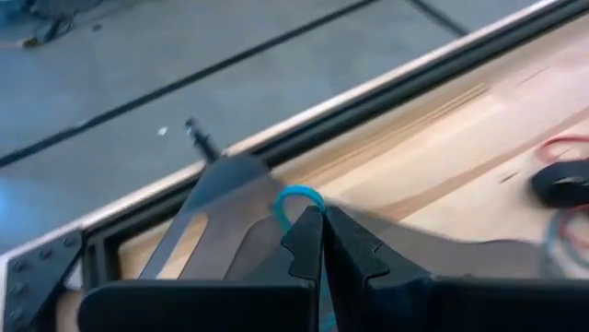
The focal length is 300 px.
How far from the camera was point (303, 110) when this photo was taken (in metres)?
1.445

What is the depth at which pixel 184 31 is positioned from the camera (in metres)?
1.943

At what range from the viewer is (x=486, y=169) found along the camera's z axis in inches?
9.67

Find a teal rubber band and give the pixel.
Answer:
(296,206)

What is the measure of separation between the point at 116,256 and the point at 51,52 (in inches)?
100.17

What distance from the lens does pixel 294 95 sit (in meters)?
1.505

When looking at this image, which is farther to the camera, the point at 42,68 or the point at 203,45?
the point at 42,68

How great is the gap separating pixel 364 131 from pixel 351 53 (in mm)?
1459

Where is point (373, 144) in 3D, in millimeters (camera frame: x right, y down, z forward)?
(70, -22, 273)

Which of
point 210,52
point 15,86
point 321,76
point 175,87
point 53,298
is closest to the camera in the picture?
point 53,298

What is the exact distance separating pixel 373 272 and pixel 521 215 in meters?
0.225

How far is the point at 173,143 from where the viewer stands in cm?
147.2

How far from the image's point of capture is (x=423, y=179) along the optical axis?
24.9 centimetres

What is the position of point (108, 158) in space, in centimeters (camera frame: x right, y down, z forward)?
(-94.8, -5.2, 148.9)

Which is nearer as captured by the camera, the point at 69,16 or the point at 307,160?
the point at 307,160

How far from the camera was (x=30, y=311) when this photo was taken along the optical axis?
0.214 metres

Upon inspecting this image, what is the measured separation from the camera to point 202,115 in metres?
1.536

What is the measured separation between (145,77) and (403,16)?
1.542 meters
